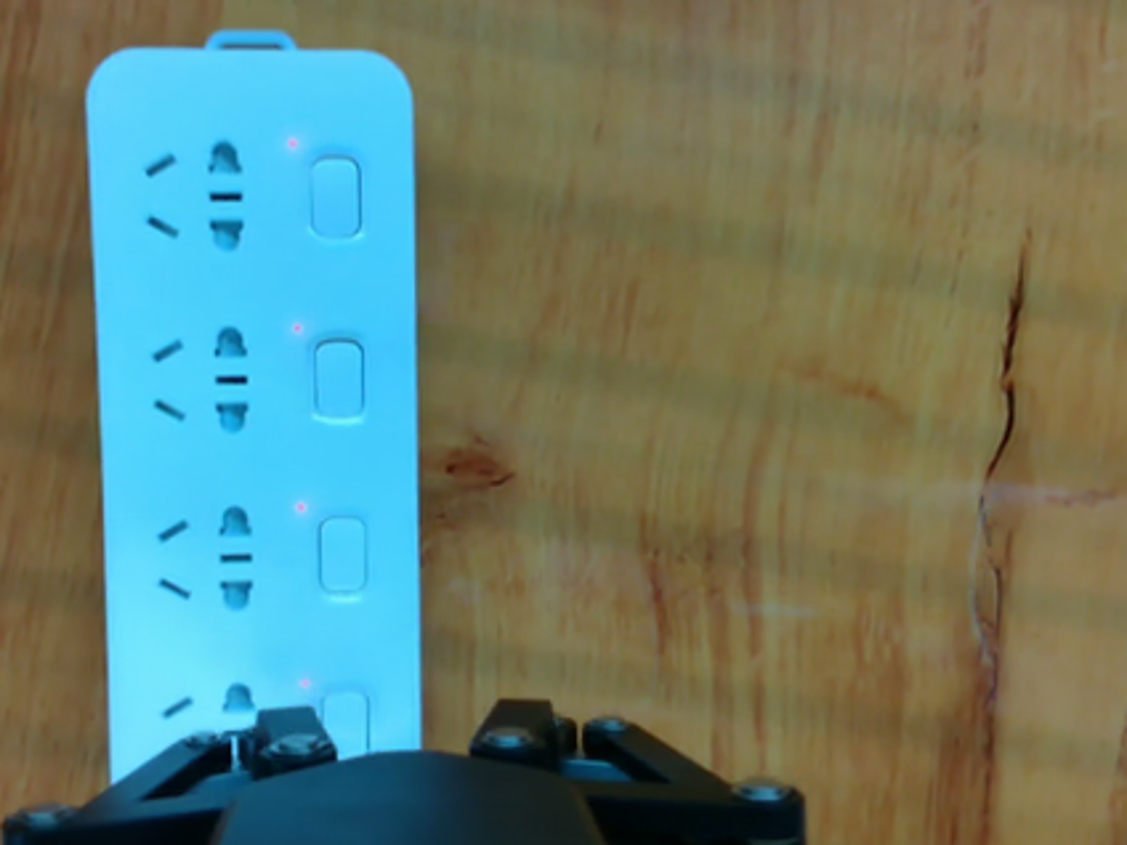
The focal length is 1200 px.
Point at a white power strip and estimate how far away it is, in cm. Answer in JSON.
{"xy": [251, 131], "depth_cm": 27.5}
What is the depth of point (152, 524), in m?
0.282
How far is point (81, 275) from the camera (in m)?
0.304
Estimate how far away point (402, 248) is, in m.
0.283
